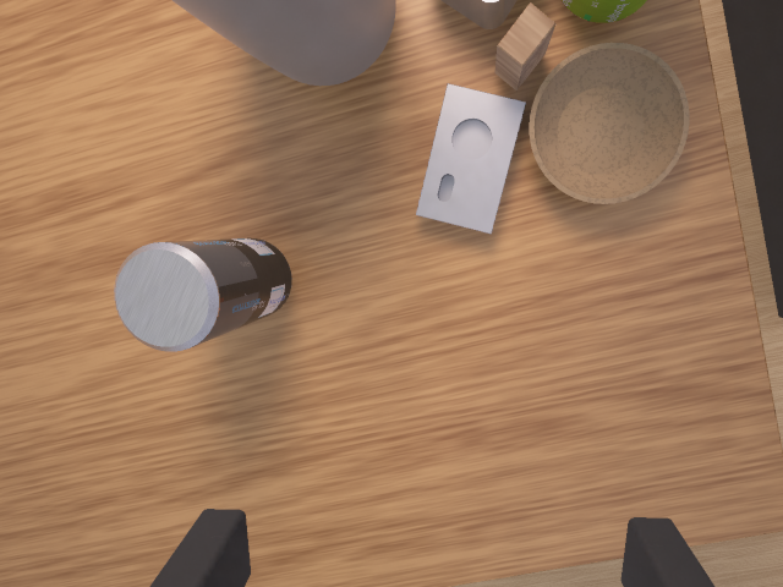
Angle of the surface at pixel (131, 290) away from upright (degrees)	90
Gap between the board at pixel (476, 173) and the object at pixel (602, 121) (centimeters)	0.8
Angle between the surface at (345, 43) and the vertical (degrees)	2
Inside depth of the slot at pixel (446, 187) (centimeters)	1.1
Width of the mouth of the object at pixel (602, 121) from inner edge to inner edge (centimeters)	10.1
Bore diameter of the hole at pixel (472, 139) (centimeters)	2.9
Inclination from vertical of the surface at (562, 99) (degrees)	52
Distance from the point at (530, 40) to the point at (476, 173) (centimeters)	9.3
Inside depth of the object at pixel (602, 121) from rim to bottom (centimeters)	2.3
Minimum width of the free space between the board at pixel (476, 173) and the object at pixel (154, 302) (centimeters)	11.3
